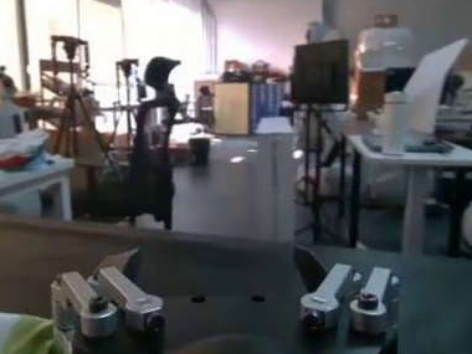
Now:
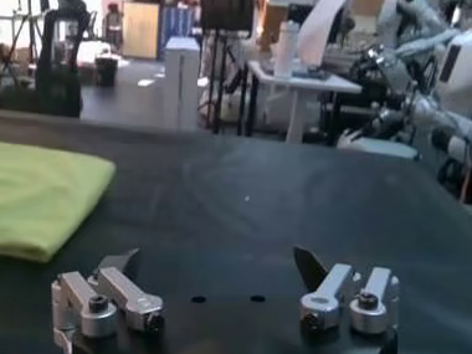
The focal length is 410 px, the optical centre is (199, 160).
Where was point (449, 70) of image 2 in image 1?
out of view
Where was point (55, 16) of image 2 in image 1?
[147, 107]
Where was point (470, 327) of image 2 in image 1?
out of view
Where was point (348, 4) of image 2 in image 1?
[457, 61]
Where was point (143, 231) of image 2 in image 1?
out of view
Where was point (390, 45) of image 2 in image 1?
out of view
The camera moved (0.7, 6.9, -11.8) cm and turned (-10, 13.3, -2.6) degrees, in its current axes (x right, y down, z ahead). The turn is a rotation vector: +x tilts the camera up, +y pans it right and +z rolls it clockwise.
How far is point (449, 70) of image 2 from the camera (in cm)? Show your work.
In image 1: out of view, so can't triangulate
Estimated depth: about 179.5 cm
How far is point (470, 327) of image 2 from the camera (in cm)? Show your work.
In image 1: out of view, so can't triangulate
Estimated depth: about 31.9 cm
